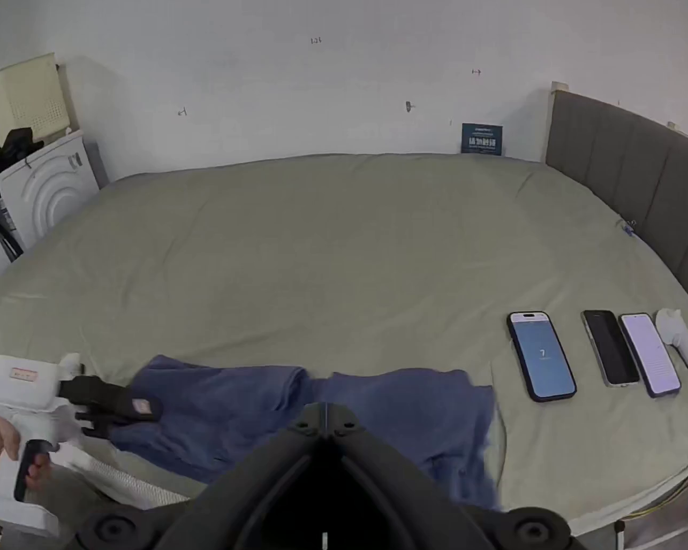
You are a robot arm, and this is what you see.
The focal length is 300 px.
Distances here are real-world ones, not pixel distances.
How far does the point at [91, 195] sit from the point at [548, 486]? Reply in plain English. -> Just about 1924 millimeters.
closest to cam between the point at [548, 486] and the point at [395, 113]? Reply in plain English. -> Pretty sure it's the point at [548, 486].
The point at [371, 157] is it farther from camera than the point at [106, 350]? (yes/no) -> yes
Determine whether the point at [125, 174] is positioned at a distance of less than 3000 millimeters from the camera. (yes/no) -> yes
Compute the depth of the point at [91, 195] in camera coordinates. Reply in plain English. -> 1190 millimeters from the camera.
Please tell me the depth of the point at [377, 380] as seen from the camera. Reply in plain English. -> Roughly 346 millimeters.
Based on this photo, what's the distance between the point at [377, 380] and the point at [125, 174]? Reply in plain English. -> Best guess: 1709 millimeters.
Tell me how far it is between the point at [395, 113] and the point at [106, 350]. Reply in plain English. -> 1192 millimeters or so.
